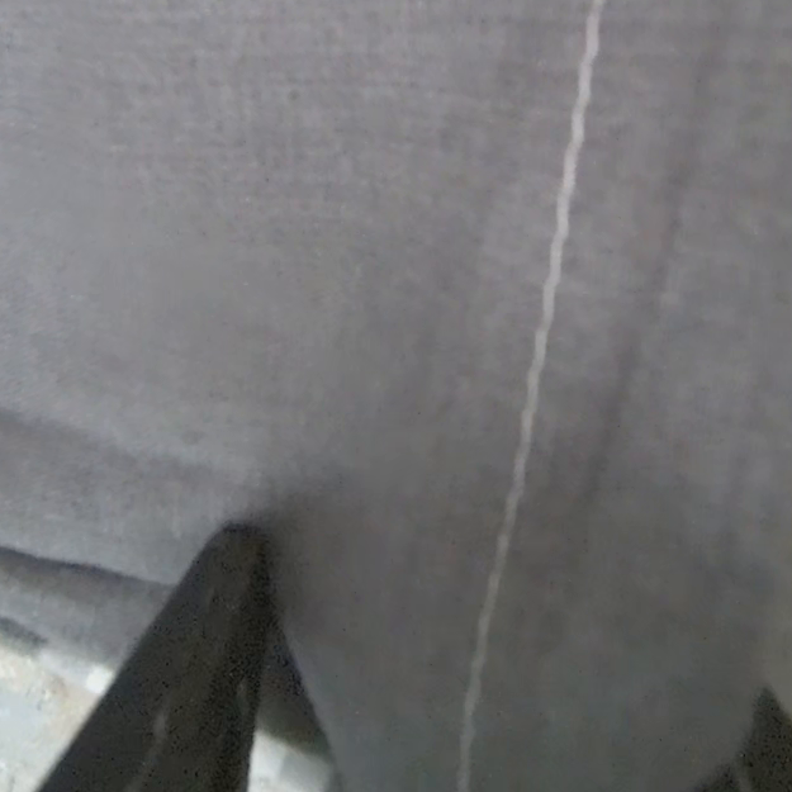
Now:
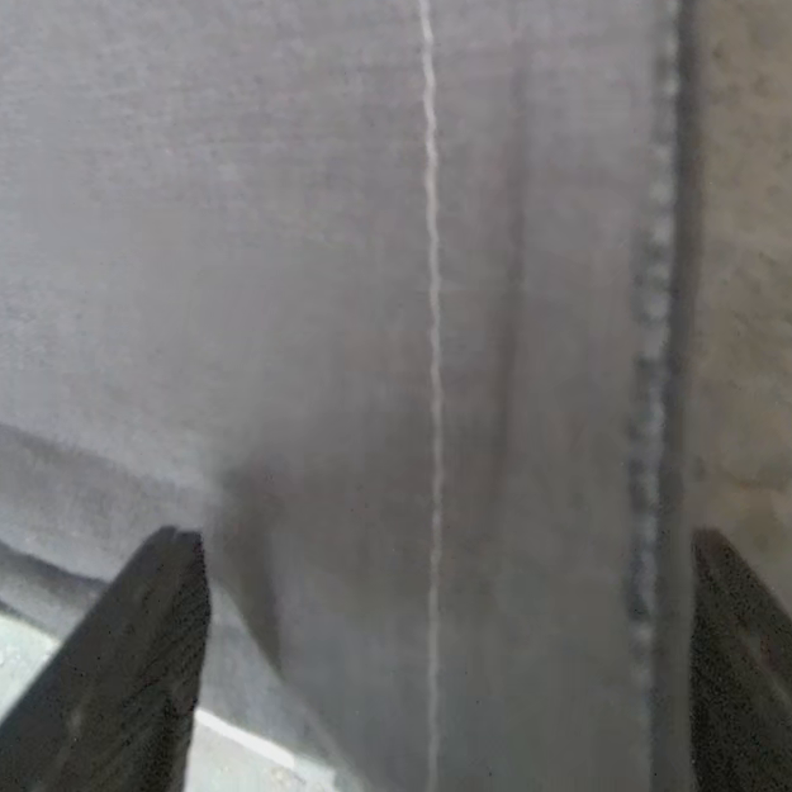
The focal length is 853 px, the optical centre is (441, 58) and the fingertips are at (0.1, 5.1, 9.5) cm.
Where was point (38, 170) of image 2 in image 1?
[34, 97]
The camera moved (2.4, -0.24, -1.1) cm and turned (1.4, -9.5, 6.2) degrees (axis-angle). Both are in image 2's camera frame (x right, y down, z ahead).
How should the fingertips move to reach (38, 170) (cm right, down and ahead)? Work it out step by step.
Same point in image 1: (34, 97)
Lens distortion: small
Without the rotation = (34, 97) rotated by (-1.4, 9.5, -6.2) degrees = (203, 149)
Disparity in x = 203 - 38 = 165 px
Pixels from centre = 203 - 441 = -238 px
Depth = (focal length * move right - pixels from centre * move ahead) / disparity = (853 * 2.4 - (-238) * (-1.1)) / 165 = (2047.2 - 261.8) / 165 = 1785.4 / 165 = 10.8 cm
Right of the camera = (x - centre x) * depth / focal length = (38 - 441) * 10.8 / 853 = -5.1 cm
Down from the camera = (y - centre y) * depth / focal length = (170 - 58) * 10.8 / 853 = 1.4 cm
Offset = (right, down, depth) - fingertips = (-5.1, 1.4, 10.8) - (0.1, 5.1, 9.5) = (-5.2, -3.7, 1.3) cm
Between the fingers? no
